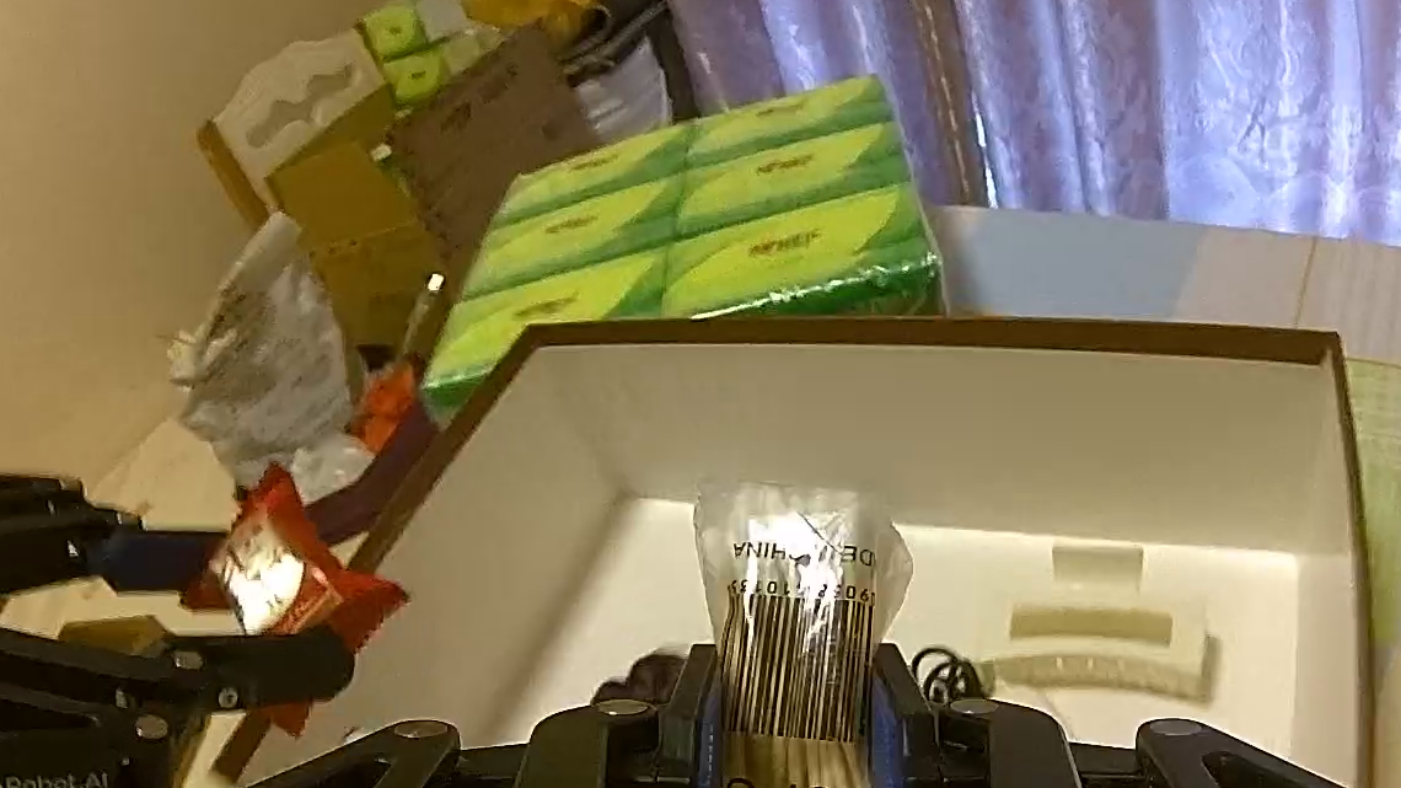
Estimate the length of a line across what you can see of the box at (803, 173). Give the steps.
Real size ≈ 12.8 cm
Opposite edges: (679, 204), (904, 149)
Size in the image = sqrt((904 - 679)^2 + (204 - 149)^2) = 232 px
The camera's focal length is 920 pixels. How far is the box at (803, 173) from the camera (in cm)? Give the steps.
Distance = focal length * real size / size in the image = 920 * 12.8 / 232 = 50.8 cm
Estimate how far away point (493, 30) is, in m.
1.23
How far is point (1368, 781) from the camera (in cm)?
17.0
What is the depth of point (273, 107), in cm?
120.1
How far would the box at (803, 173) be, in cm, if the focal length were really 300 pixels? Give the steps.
Distance = focal length * real size / size in the image = 300 * 12.8 / 232 = 16.6 cm
